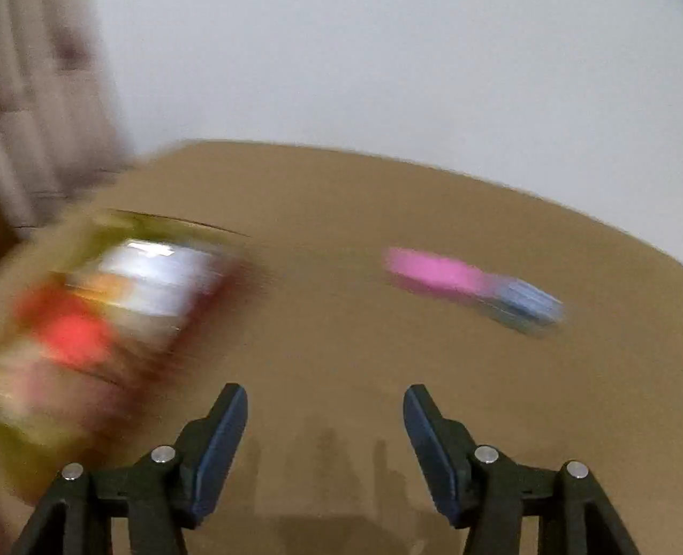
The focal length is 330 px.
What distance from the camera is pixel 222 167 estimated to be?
41.8cm

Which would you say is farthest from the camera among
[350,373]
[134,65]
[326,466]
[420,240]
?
[134,65]

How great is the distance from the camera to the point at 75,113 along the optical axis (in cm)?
57.0

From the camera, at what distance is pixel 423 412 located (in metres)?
0.089

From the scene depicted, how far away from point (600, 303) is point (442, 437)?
23.6cm

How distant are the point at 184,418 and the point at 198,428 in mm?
96

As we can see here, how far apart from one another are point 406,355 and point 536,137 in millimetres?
356

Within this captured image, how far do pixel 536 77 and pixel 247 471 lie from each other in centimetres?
47.4

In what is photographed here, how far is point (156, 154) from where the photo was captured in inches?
19.90

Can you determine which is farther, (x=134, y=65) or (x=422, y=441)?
(x=134, y=65)

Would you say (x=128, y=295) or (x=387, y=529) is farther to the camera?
(x=128, y=295)

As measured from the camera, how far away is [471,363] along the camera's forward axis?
0.181 metres

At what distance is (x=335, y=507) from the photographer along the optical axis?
124 millimetres

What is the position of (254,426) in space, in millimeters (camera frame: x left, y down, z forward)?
(45, 77, 155)

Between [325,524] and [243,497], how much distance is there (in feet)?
0.133

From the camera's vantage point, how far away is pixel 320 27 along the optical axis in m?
0.363

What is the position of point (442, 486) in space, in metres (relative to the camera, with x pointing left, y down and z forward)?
(-0.026, 0.052, 0.068)

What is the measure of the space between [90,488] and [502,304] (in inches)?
9.62

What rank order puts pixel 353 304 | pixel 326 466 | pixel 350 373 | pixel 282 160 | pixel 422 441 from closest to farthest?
pixel 422 441
pixel 326 466
pixel 350 373
pixel 353 304
pixel 282 160

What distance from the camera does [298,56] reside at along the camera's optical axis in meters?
0.409

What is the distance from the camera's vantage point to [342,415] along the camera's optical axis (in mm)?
160

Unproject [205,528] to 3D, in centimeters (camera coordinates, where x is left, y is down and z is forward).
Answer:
(6.2, 11.7, 11.1)

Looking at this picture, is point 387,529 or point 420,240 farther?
point 420,240
